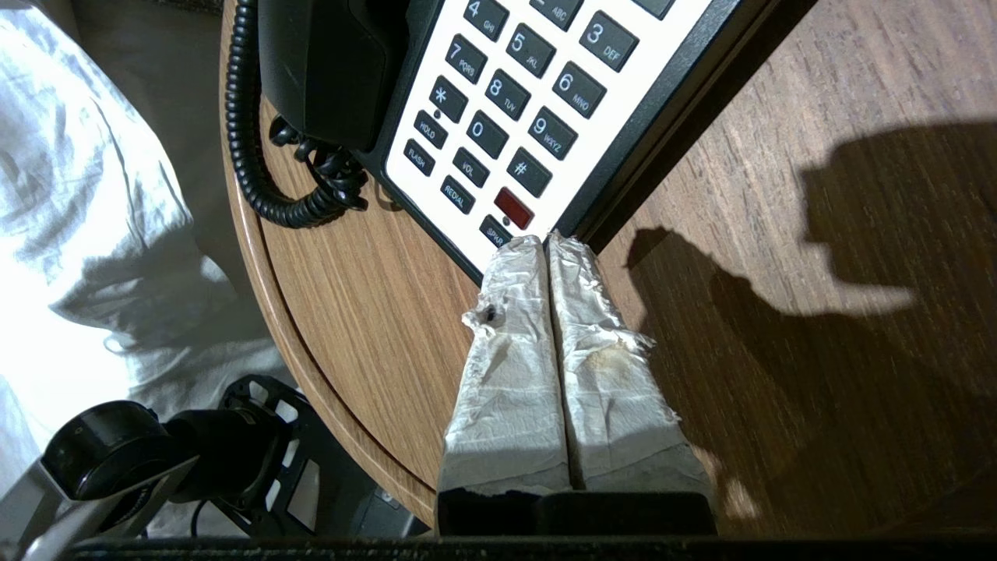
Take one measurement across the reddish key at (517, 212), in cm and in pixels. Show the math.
Physical size ≈ 1.5 cm
Endpoints: (498, 194), (529, 223)
Apparent size = √((529 - 498)² + (223 - 194)²) = 42 px
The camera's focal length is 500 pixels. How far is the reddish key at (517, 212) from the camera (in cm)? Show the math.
Depth = focal length · physical size / apparent size = 500 · 1.5 / 42 = 17.9 cm
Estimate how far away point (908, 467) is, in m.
0.149
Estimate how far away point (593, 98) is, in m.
0.140
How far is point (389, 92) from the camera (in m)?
0.182
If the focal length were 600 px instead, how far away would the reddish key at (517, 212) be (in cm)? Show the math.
Depth = focal length · physical size / apparent size = 600 · 1.5 / 42 = 21.4 cm
